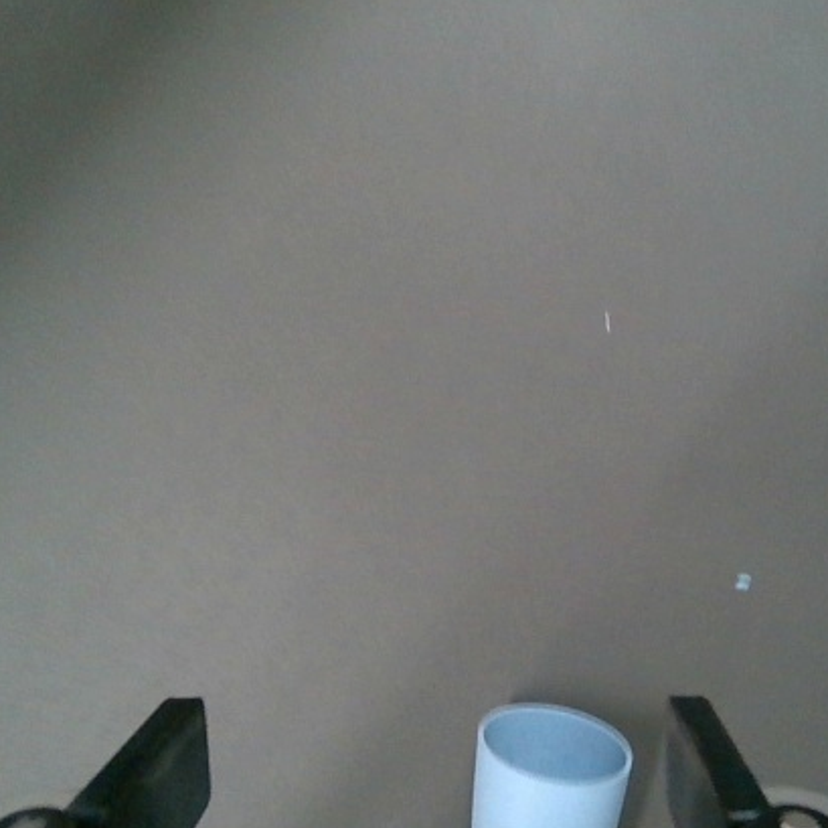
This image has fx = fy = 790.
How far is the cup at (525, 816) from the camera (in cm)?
40.0
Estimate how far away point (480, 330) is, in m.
0.44
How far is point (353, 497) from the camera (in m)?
0.44
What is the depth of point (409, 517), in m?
0.44
